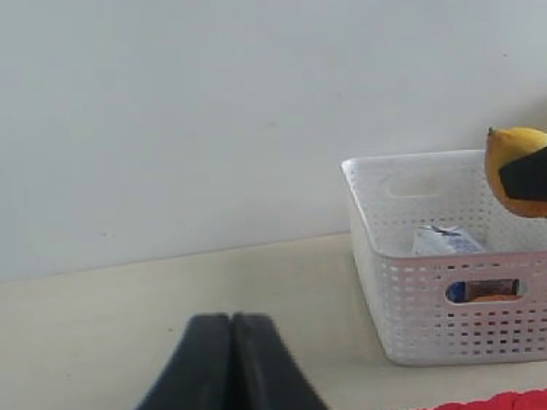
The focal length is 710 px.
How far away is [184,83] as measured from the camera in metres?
0.57

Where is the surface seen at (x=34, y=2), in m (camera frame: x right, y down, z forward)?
(-0.181, -0.154, 0.529)

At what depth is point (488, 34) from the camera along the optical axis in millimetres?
600

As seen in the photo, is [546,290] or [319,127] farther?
[319,127]

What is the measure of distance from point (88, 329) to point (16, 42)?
0.740 ft

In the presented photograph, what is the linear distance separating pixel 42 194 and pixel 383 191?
0.28 meters

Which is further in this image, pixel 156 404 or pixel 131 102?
pixel 131 102

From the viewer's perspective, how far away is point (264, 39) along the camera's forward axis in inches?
22.43

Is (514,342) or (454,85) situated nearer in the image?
(514,342)

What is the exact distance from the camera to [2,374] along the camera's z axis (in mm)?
485

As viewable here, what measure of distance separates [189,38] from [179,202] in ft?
0.47

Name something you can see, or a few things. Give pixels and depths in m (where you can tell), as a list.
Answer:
- lemon (496, 163)
- carton (445, 242): 0.547 m

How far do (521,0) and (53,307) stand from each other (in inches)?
17.77

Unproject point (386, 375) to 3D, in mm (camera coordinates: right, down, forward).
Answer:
(69, 105, 453)

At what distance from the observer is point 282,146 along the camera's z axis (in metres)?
0.61

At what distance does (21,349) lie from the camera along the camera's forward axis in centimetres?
51.2

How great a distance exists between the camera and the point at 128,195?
604mm

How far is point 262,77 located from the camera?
58.2 centimetres
